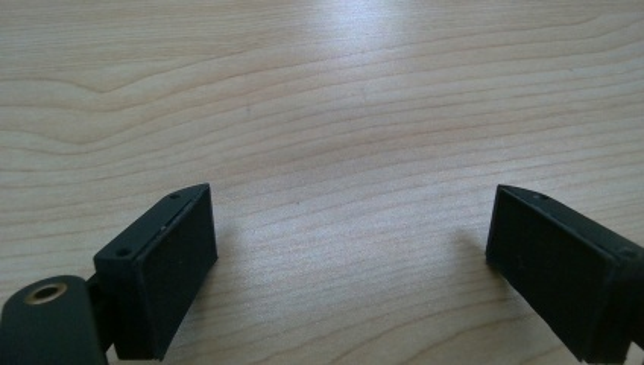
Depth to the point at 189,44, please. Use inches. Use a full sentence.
The picture puts the point at 189,44 at a depth of 5.6 inches.
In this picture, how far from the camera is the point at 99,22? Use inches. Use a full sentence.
The point at 99,22 has a depth from the camera of 5.9 inches.
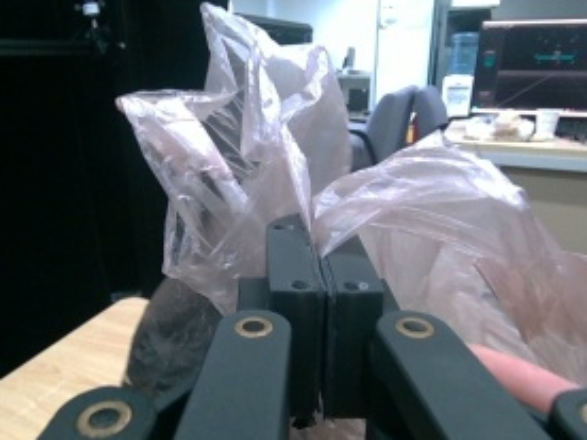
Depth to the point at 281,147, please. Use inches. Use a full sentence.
The picture puts the point at 281,147 at a depth of 5.0 inches.
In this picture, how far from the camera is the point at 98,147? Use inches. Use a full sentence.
The point at 98,147 has a depth from the camera of 57.1 inches.
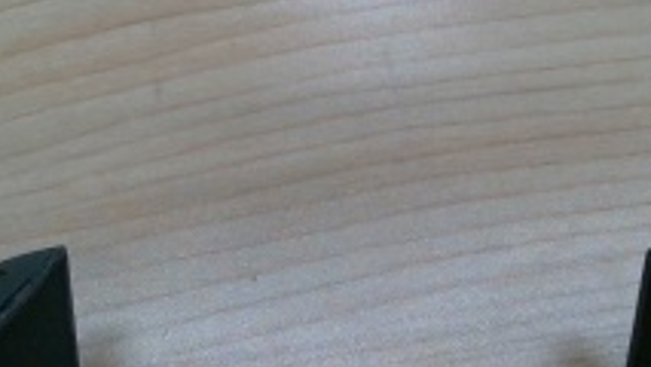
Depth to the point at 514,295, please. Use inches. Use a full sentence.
The picture puts the point at 514,295 at a depth of 4.2 inches.
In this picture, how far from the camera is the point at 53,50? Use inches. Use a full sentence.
The point at 53,50 has a depth from the camera of 5.2 inches.
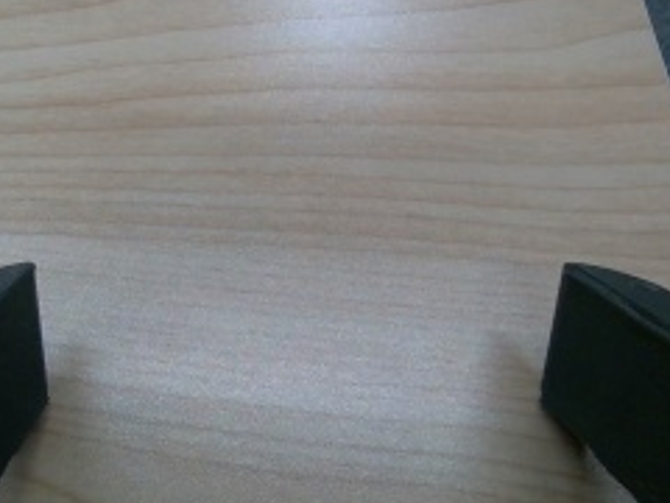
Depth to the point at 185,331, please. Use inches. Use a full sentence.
The picture puts the point at 185,331 at a depth of 4.1 inches.
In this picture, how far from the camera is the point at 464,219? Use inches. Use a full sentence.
The point at 464,219 has a depth from the camera of 4.9 inches.
